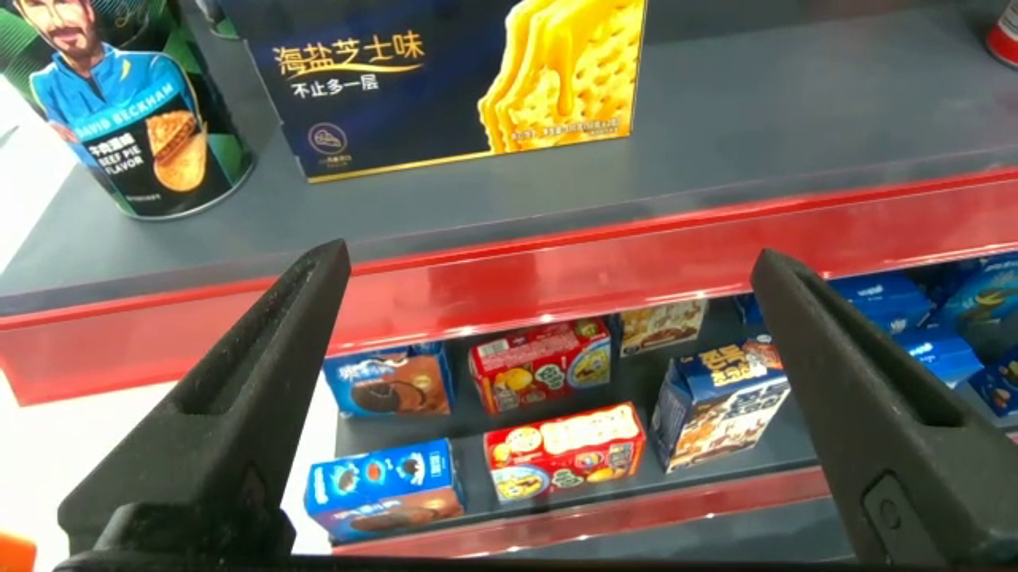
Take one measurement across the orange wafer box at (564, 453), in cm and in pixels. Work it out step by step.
Physical size ~ 12.9 cm
Edge pixels: (490, 469), (644, 436)
Apparent size = sqrt((644 - 490)**2 + (469 - 436)**2) = 157 px
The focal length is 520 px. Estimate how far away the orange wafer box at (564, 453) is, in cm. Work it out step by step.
Depth = focal length * physical size / apparent size = 520 * 12.9 / 157 = 42.7 cm
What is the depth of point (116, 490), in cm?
6.6
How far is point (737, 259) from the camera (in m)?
0.20
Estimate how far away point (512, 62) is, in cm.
19.3
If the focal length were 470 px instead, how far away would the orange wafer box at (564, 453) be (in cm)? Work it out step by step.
Depth = focal length * physical size / apparent size = 470 * 12.9 / 157 = 38.6 cm
